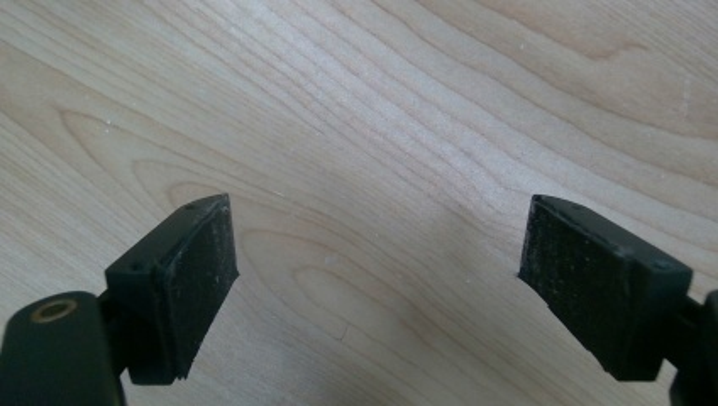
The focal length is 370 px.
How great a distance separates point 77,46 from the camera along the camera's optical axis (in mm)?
126

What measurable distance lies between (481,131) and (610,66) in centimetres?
5.0

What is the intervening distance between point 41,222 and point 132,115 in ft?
0.161

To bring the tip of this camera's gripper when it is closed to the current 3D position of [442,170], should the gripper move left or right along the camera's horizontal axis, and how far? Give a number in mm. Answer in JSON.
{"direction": "right", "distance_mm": 20}

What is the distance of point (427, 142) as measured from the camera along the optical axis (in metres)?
0.126

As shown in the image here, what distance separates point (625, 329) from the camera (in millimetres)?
66

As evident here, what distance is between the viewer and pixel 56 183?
0.414 feet

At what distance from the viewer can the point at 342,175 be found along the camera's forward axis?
0.126 metres

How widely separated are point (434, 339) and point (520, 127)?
7.9cm

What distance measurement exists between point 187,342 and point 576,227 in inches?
3.26

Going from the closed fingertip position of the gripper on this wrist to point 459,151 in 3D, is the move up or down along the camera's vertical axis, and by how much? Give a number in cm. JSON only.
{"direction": "up", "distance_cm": 2.4}

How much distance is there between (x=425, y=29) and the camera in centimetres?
12.7

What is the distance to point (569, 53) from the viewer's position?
12.7cm

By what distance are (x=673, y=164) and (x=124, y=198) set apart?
0.190 metres

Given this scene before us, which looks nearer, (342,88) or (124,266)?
(124,266)

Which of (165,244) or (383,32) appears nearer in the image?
(165,244)

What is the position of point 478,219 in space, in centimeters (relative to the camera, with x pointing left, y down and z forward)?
(-4.1, 0.6, 12.7)

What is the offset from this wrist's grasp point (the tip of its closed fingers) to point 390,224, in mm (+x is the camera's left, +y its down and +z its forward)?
(-2, 1, 14)

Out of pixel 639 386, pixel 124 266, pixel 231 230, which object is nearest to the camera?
pixel 124 266

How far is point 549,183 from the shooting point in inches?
4.99

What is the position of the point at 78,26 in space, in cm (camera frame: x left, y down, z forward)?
(9.7, -6.1, 12.6)

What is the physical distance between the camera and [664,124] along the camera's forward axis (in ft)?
0.415

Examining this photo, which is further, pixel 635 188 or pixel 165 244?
pixel 635 188

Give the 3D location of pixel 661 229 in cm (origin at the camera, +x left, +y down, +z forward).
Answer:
(-10.5, 0.9, 12.7)

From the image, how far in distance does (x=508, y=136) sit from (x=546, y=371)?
0.083 metres

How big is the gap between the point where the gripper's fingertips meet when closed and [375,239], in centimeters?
1.6

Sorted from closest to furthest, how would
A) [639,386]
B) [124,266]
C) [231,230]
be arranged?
1. [124,266]
2. [231,230]
3. [639,386]
